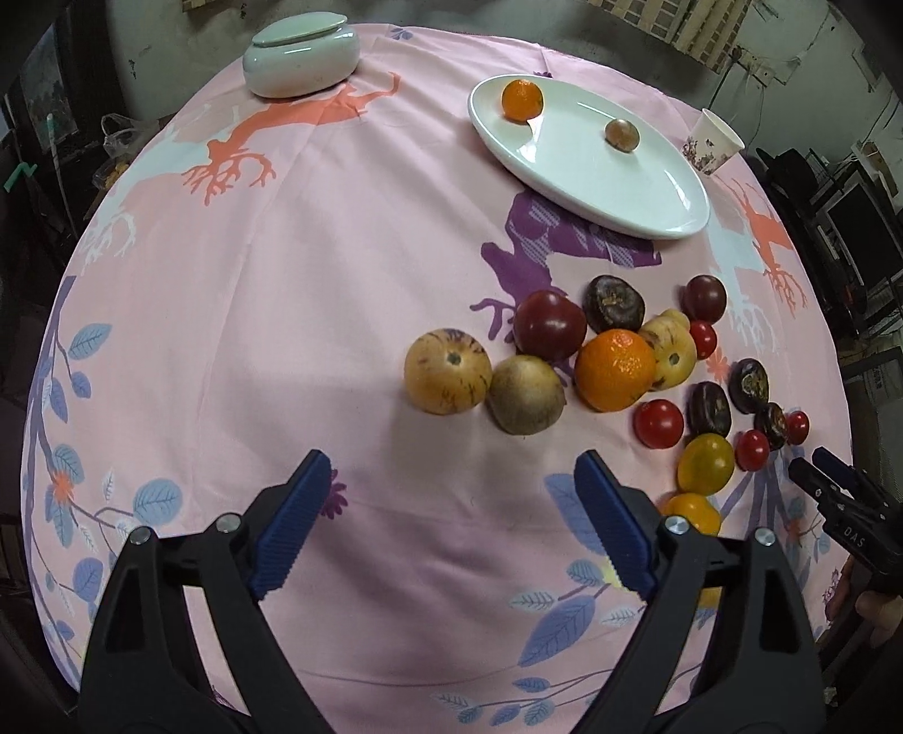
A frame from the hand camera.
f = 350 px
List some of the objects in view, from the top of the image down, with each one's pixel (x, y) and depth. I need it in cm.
- orange tangerine: [522, 99], 25.5 cm
- white oval plate: [563, 153], 27.5 cm
- dark dried mushroom: [609, 302], 19.9 cm
- red cherry tomato: [704, 335], 20.3 cm
- orange tangerine: [614, 370], 16.5 cm
- brown-green round fruit: [447, 371], 15.6 cm
- brown-green round fruit: [525, 396], 16.3 cm
- dark dried mushroom: [709, 411], 18.2 cm
- red cherry tomato: [658, 424], 17.6 cm
- yellow-green round fruit: [706, 464], 16.0 cm

